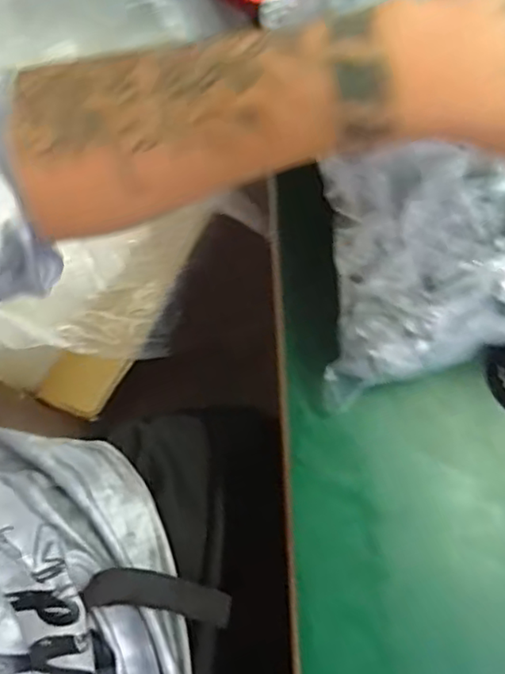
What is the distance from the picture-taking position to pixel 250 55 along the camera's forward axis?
0.26 m

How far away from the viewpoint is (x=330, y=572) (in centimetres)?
41.0

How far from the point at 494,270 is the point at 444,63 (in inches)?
5.60

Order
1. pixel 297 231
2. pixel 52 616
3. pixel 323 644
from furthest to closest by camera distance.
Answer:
1. pixel 297 231
2. pixel 323 644
3. pixel 52 616

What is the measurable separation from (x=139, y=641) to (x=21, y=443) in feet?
0.59

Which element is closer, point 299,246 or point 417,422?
point 417,422

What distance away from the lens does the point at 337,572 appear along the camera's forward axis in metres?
0.41

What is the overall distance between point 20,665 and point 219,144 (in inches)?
10.00

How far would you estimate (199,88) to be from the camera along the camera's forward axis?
0.868 ft

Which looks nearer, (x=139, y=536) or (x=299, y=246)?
(x=139, y=536)

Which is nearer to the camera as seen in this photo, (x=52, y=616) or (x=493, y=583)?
(x=52, y=616)

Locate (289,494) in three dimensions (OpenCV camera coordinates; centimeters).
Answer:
(2.3, 9.9, 41.3)

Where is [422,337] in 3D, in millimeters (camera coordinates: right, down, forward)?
(100, -2, 373)

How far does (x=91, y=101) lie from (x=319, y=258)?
33.2cm

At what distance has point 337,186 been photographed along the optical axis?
1.312 feet

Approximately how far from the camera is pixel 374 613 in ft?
1.32

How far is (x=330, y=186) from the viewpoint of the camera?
405mm

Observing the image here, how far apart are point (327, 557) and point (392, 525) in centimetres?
4.6

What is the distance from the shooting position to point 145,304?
61.1 cm

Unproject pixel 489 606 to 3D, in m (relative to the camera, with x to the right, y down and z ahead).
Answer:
(0.143, 0.161, 0.399)

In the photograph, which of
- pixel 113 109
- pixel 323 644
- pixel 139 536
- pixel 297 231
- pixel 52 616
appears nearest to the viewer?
pixel 113 109

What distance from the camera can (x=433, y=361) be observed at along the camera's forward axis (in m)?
0.39

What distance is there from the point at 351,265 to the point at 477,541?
191 millimetres
